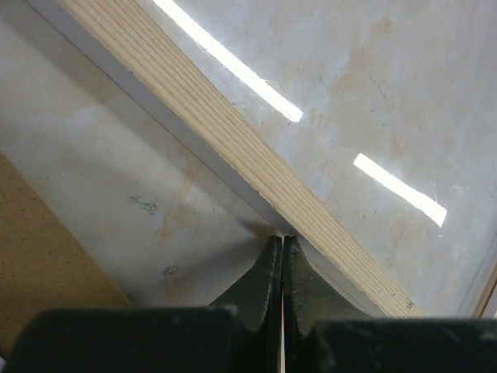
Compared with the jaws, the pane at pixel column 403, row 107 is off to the right.
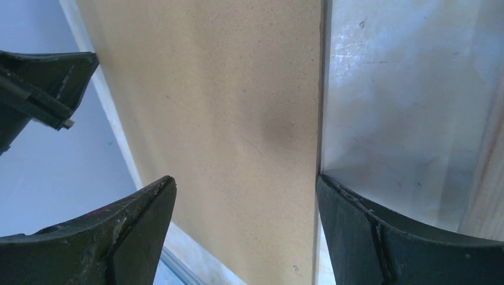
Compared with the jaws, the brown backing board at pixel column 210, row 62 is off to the left.
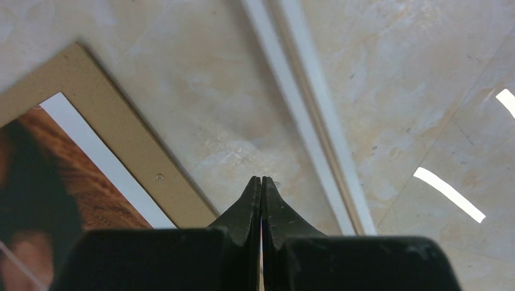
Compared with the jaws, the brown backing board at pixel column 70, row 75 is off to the left.
